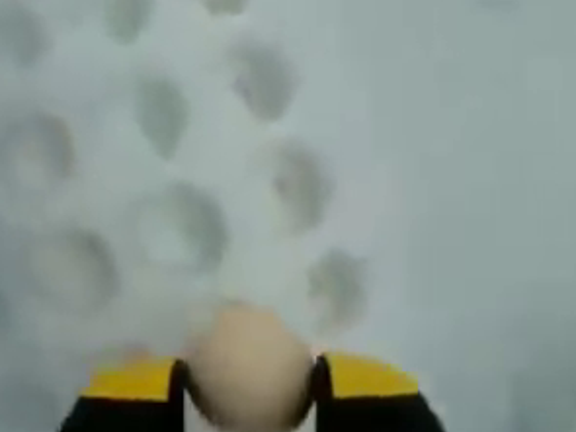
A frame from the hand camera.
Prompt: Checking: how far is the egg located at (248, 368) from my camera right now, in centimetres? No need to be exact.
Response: Its depth is about 10 cm.

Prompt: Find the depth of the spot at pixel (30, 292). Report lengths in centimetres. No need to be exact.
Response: Close to 16 cm.

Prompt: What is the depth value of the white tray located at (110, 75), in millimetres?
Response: Estimated at 154 mm.

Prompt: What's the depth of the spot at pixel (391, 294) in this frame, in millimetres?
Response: The spot at pixel (391, 294) sits about 226 mm away.

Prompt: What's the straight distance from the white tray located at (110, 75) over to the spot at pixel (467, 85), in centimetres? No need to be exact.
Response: roughly 22 cm

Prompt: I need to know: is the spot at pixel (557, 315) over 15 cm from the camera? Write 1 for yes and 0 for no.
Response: 1

